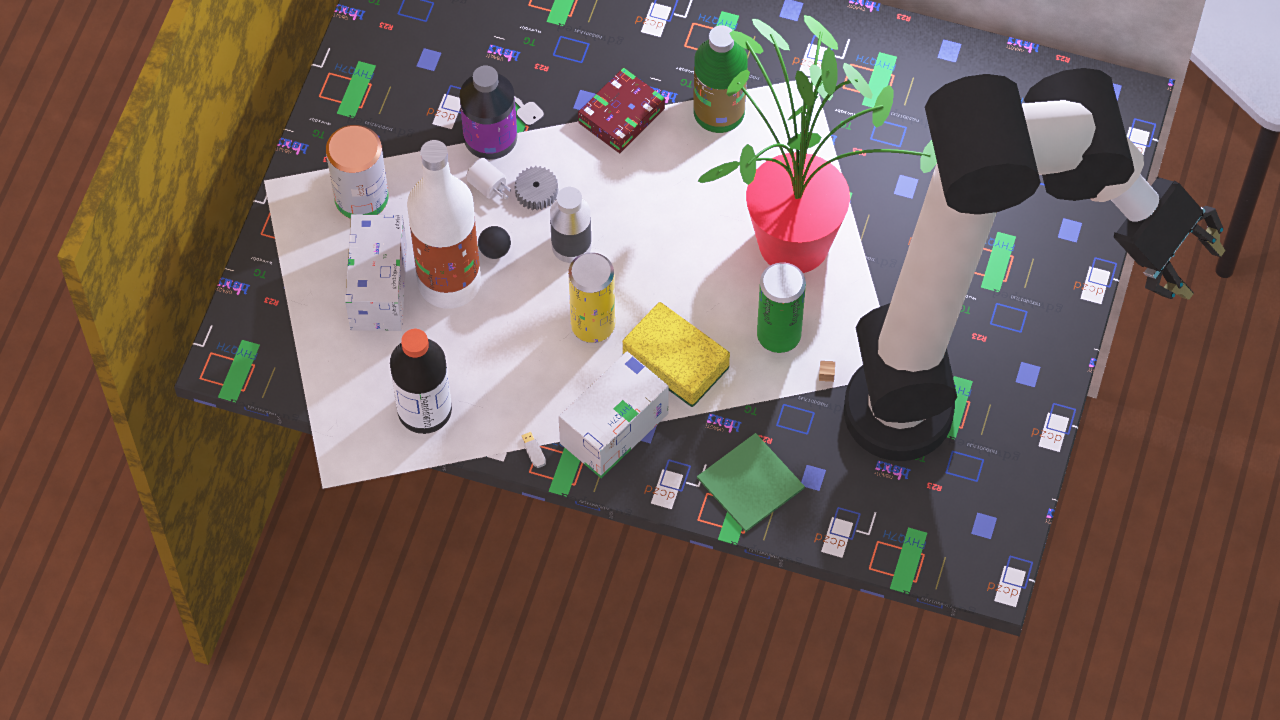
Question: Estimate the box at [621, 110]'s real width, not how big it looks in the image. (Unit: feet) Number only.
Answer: 0.3

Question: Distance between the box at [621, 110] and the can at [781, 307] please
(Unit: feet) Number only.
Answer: 1.3

